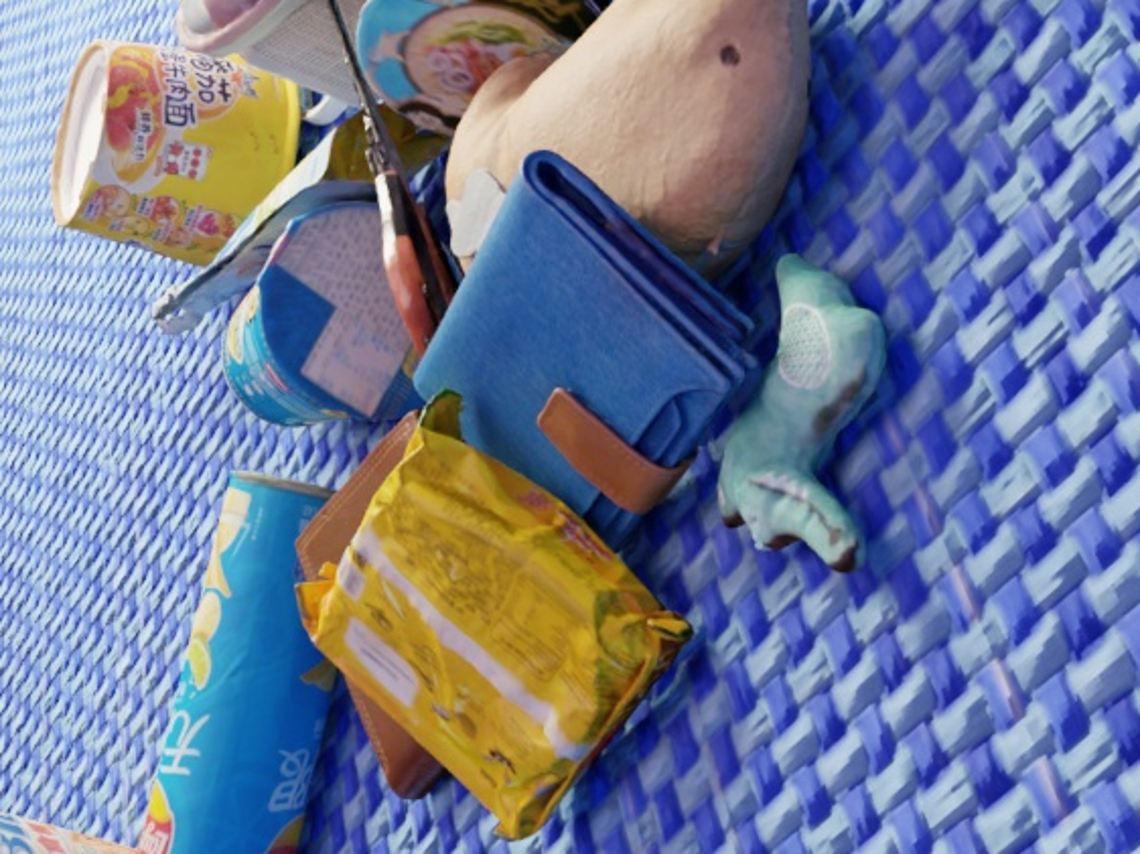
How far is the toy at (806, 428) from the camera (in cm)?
58.8
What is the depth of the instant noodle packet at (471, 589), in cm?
65.7
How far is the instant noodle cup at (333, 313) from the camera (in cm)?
85.5
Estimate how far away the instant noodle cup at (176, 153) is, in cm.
106.2
